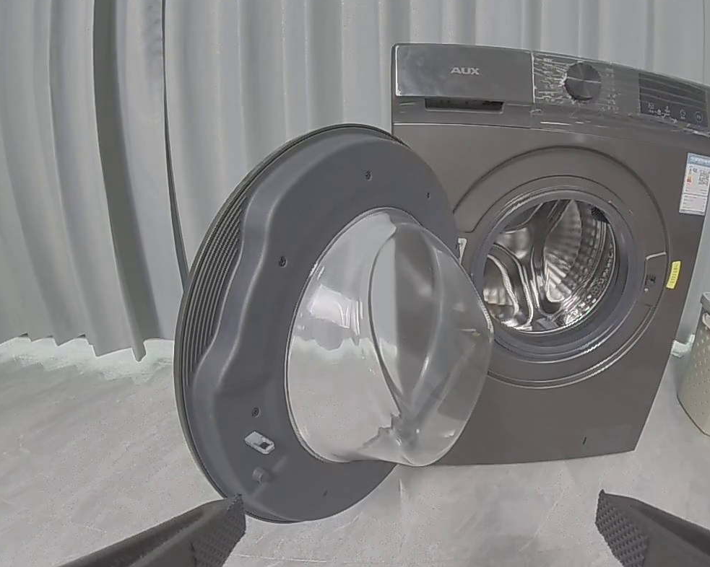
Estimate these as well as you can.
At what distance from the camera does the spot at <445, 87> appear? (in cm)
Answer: Roughly 52.0 centimetres.
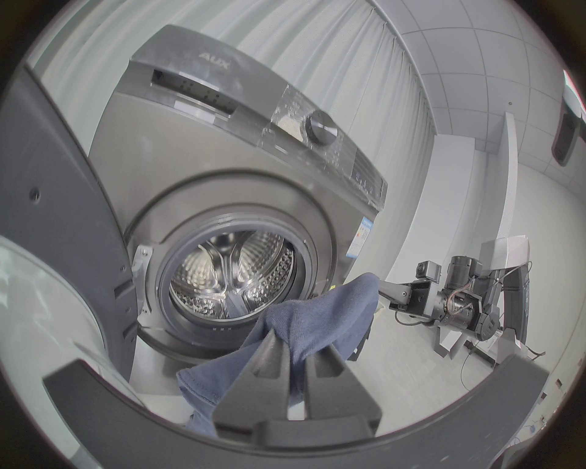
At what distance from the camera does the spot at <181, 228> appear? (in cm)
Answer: Roughly 19.6 centimetres.
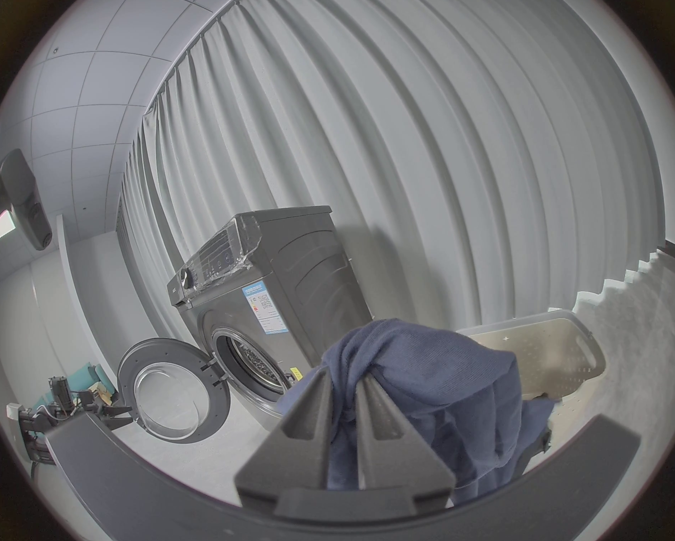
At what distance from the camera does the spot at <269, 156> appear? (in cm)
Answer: Roughly 79.9 centimetres.
